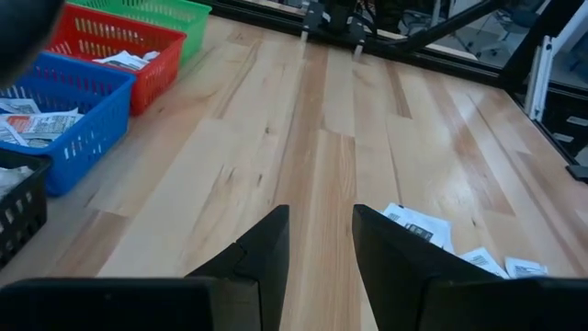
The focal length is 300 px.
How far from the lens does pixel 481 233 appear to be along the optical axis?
11.20 inches

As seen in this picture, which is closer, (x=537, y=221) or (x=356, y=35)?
(x=537, y=221)

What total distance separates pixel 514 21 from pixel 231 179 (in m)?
4.113

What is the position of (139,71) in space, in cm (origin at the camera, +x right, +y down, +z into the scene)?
(-14.2, -8.8, 26.7)

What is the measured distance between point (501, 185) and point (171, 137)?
1.232ft

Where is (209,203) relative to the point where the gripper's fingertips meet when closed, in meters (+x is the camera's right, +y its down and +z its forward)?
(-0.082, 0.010, 0.138)

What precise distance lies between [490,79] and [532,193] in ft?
1.088

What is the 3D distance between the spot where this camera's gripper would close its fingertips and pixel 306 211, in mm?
154

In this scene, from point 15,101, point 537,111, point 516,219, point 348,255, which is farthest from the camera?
point 537,111

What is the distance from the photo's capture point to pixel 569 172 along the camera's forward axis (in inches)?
15.84

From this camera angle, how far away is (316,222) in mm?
255

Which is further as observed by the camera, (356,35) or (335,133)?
(356,35)

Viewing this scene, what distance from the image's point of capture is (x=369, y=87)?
47.0 centimetres

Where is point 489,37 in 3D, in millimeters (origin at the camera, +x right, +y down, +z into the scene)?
(2245, -1522, 3418)

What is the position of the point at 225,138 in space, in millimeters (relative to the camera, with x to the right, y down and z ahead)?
(-74, -31, 312)

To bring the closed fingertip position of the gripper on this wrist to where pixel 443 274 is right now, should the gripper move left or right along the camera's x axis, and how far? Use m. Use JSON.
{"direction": "right", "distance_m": 0.019}

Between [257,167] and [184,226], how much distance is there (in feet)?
0.298

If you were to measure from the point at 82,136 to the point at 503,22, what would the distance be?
170.13 inches

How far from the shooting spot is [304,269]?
22.1 cm

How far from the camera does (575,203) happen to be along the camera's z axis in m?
0.352

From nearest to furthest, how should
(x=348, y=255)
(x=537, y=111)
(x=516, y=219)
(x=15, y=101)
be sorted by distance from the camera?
(x=348, y=255) → (x=15, y=101) → (x=516, y=219) → (x=537, y=111)

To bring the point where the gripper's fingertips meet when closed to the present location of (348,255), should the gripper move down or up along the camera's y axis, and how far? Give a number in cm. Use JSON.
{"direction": "down", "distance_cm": 5.0}

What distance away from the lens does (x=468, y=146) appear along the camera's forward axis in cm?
39.9

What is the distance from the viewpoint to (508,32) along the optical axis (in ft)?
10.638

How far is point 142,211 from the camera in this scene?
9.00 inches

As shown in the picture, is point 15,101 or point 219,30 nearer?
point 15,101
